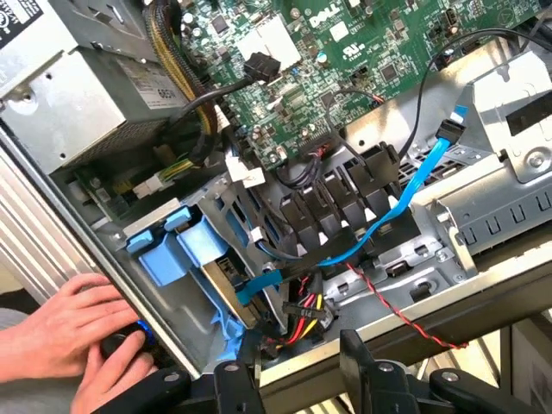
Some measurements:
The camera is separated from pixel (546, 304) by 20.3 cm.
By my estimate, pixel (63, 354) is 36.2 cm from the camera.
Pixel (63, 354) and pixel (512, 173) are 45.8 cm apart.
